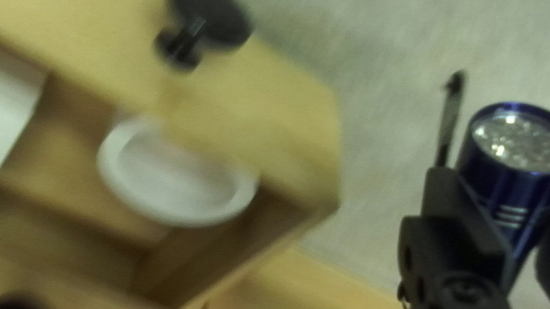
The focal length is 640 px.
range to the blue flashlight at (518, 159): 14.8 cm.
depth reading for the spot at (369, 78): 28.3 cm.
the spot at (387, 131) depth estimate: 30.6 cm.
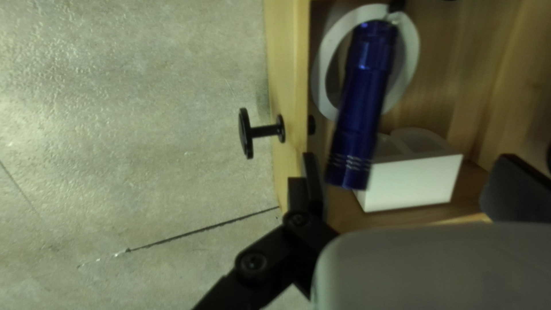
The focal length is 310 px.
range to the spot at (524, 176): 12.7 cm.
depth reading for the spot at (246, 168): 23.7 cm.
the drawer at (288, 63) depth estimate: 14.2 cm.
